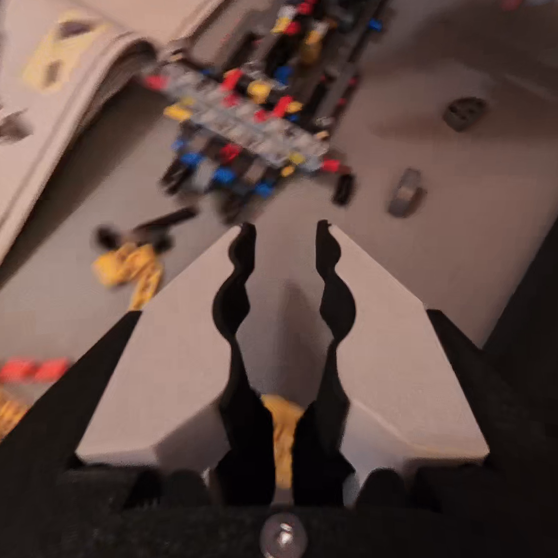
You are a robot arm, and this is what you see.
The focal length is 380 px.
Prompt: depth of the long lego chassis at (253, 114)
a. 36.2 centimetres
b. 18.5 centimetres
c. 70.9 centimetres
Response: b

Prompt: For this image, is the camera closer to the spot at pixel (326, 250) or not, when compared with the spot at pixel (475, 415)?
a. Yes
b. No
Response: b

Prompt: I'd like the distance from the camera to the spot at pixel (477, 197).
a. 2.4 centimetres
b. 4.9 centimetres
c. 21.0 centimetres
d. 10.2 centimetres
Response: c

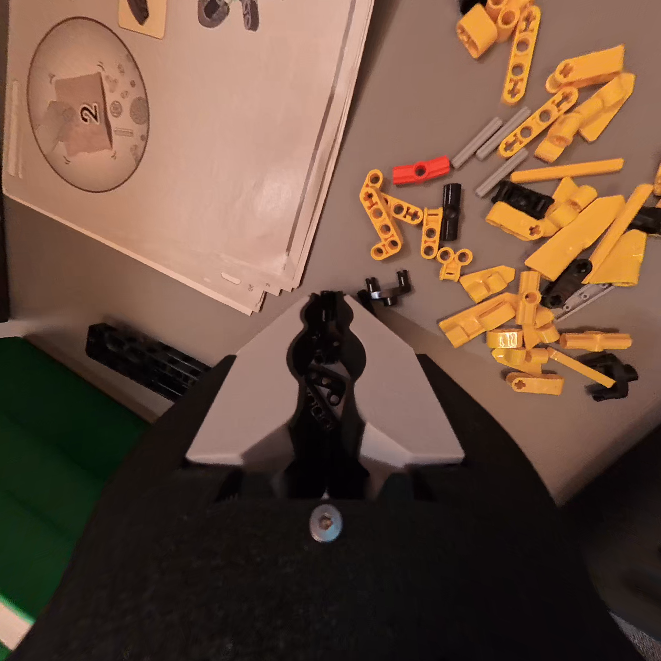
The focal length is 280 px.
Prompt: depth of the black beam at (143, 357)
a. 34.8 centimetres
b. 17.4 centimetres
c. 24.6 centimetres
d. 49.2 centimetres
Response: b

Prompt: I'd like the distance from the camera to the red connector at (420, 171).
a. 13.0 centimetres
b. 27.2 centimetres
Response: a

